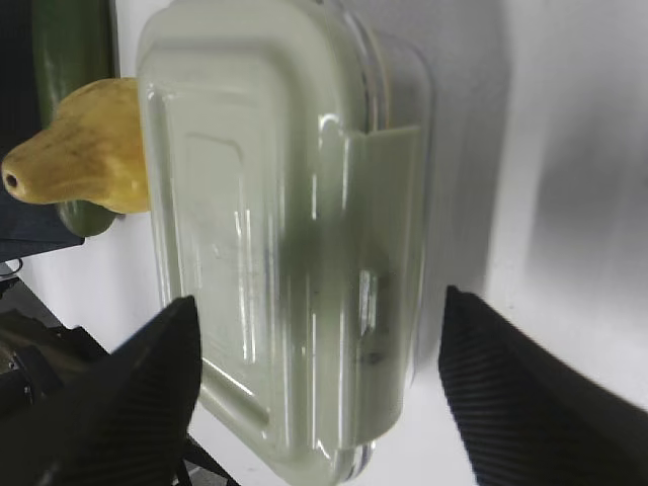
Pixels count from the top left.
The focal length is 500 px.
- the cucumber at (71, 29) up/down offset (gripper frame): 5.6 cm up.
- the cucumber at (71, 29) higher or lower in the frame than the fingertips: Higher.
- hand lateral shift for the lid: 0.8 cm left.
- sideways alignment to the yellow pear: 10.4 cm left.
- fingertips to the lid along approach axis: 1.6 cm.
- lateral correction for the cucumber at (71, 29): Left.
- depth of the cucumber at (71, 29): 29.9 cm.
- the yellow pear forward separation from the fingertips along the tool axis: 12.3 cm.
